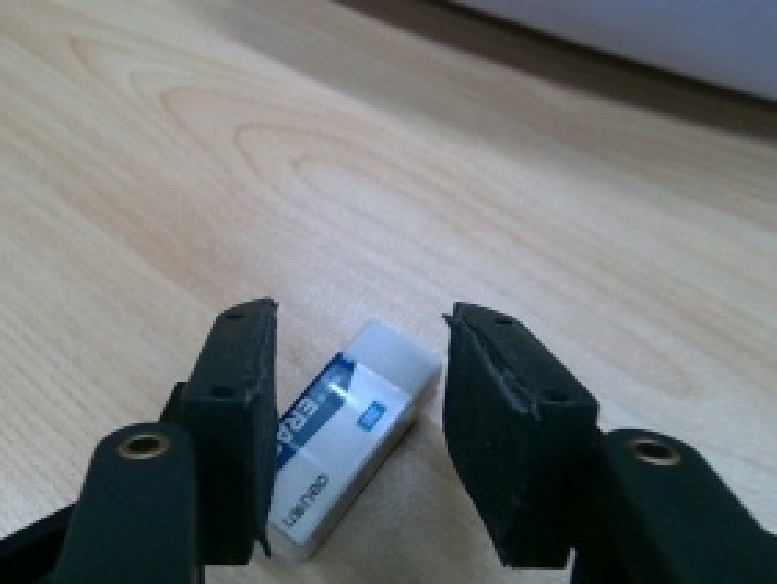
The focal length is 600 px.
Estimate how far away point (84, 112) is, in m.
0.176
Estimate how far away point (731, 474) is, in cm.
10.8
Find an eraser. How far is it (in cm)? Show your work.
Location: (347, 430)
Endpoints: (290, 404), (376, 469)
Apparent span = sqrt((376 - 290)^2 + (469 - 404)^2) = 108 px
Physical span ≈ 1.9 cm
Distance = focal length * physical span / apparent span = 600 * 1.9 / 108 = 10.6 cm
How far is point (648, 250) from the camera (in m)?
0.134
